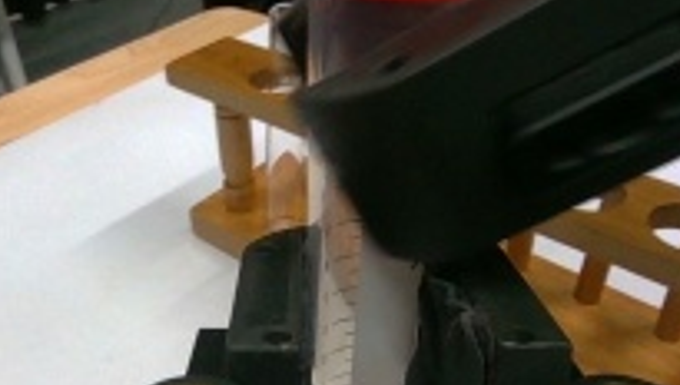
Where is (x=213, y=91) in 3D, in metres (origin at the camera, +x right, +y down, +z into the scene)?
(-0.048, -0.038, 0.275)

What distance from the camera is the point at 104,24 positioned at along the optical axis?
219.0cm

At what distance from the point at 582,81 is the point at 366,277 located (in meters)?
0.030

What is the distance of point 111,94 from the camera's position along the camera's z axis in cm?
49.9

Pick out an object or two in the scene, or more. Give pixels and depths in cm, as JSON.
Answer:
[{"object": "wooden rack", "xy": [658, 267], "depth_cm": 18.9}, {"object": "red-capped tube", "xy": [363, 283], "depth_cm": 8.3}]

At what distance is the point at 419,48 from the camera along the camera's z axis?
0.209 feet

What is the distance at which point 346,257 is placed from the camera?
0.265 ft

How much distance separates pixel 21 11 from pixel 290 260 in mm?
2345

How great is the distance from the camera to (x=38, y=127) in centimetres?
46.3

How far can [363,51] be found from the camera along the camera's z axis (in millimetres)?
71

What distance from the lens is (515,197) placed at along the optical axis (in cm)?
7.7

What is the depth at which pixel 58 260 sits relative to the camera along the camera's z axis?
320 mm

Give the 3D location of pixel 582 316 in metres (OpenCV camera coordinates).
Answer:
(0.089, 0.047, 0.269)

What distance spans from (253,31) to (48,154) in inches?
7.68

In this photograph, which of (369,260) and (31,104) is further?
(31,104)

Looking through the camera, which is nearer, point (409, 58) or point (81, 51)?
point (409, 58)

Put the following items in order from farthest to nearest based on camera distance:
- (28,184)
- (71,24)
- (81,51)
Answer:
(71,24) > (81,51) > (28,184)

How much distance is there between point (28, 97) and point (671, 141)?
1.634ft
